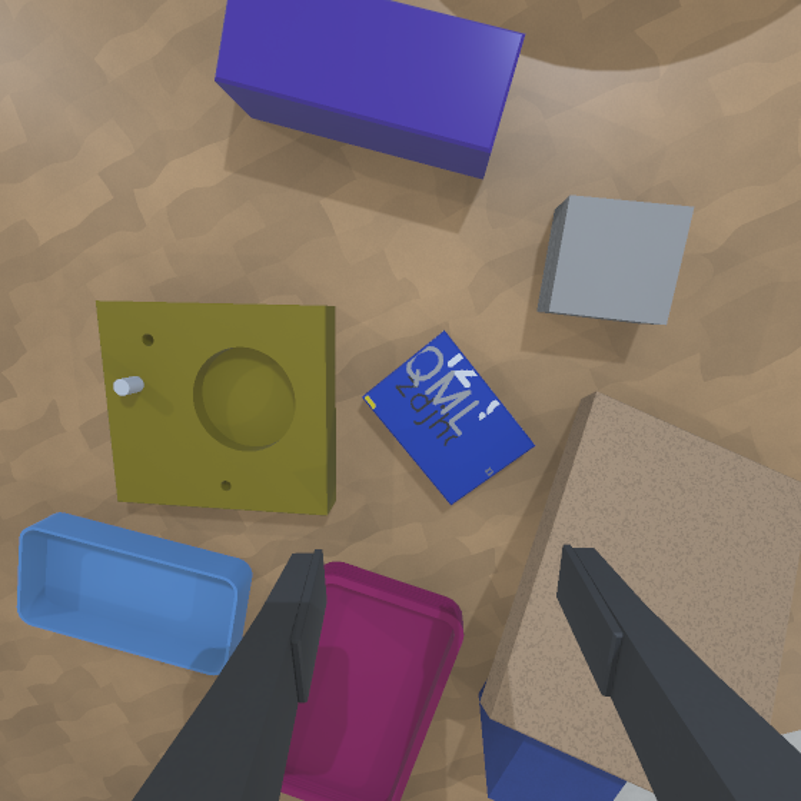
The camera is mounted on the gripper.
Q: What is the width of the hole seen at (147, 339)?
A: 0.005m
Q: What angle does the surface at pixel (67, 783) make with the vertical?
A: 90 degrees
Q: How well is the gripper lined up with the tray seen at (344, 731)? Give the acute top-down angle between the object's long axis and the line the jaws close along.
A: 72 degrees
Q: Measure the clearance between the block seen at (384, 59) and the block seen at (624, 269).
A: 0.032m
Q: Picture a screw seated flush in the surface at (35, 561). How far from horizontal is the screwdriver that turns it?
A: 0 degrees
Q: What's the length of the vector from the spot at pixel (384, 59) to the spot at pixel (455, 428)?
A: 0.136m
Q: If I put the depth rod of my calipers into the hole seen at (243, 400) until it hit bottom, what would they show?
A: 0.008m
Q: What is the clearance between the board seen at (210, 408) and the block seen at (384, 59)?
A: 0.065m
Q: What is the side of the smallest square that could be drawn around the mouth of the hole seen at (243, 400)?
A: 0.046m
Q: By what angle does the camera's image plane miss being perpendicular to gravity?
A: 12 degrees
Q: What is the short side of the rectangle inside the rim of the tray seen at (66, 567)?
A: 0.054m
